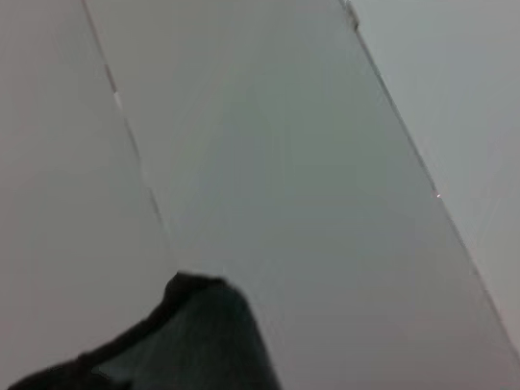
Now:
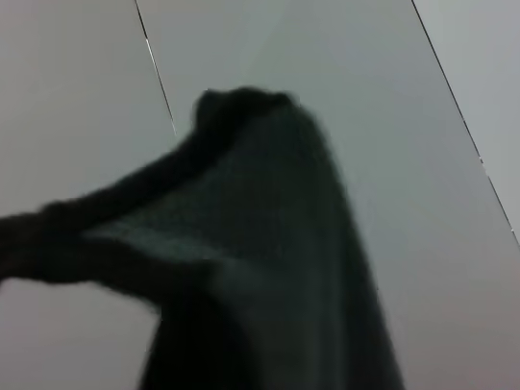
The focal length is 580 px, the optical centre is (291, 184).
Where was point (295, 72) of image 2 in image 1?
[262, 118]
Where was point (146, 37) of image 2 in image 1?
[114, 90]
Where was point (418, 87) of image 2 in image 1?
[379, 129]
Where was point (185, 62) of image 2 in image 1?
[155, 113]
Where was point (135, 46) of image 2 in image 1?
[106, 98]
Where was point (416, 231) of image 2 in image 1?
[383, 265]
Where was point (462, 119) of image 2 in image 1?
[421, 158]
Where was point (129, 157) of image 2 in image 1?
[103, 205]
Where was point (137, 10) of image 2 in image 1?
[108, 64]
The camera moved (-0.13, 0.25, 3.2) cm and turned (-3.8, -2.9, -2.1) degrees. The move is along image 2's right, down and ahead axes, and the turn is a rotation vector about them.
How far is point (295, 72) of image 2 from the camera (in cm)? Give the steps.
Same point in image 1: (262, 118)
Lens distortion: small
With the camera's turn undone = (262, 118) rotated by (3.8, 2.9, 2.1) degrees = (294, 78)
Shift in y = 78 − 72 = 6 px, too small to triangulate
Estimated depth ≈ 80.3 cm
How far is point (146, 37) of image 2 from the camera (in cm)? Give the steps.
Same point in image 1: (114, 90)
Lens distortion: small
With the camera's turn undone = (114, 90) rotated by (3.8, 2.9, 2.1) degrees = (148, 46)
Shift in y = 46 − 37 = 9 px, too small to triangulate
Estimated depth ≈ 78.8 cm
